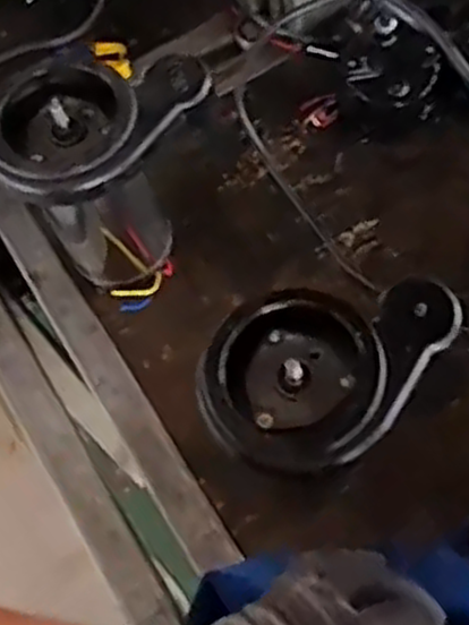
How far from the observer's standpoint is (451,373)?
0.696m

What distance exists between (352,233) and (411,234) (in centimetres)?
6.4

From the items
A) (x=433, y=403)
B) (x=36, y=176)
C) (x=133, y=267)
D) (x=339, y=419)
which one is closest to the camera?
(x=339, y=419)

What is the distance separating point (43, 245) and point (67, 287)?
51 millimetres

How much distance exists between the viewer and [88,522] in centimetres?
68.4

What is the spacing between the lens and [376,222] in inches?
30.70

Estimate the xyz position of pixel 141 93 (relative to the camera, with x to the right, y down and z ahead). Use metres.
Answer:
(-0.067, -0.160, 0.633)

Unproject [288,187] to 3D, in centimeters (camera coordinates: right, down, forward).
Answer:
(5.1, -11.8, 80.5)

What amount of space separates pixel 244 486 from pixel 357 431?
19.8 cm

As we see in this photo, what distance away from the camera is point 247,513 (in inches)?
26.17

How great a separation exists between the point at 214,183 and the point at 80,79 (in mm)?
169

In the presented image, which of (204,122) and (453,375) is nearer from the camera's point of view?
(453,375)

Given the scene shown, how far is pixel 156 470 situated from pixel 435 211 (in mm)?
352

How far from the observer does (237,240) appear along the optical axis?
2.580ft

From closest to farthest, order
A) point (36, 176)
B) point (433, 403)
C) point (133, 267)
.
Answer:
point (36, 176), point (433, 403), point (133, 267)

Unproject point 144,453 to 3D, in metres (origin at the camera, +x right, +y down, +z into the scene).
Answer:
(-0.071, 0.112, 0.691)

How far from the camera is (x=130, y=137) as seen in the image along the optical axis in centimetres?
62.1

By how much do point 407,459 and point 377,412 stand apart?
0.575 ft

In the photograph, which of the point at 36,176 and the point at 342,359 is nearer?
the point at 342,359

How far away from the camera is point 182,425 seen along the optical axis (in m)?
0.715

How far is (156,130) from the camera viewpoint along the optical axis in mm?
630

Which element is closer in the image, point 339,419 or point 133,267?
point 339,419

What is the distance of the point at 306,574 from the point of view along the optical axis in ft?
1.448
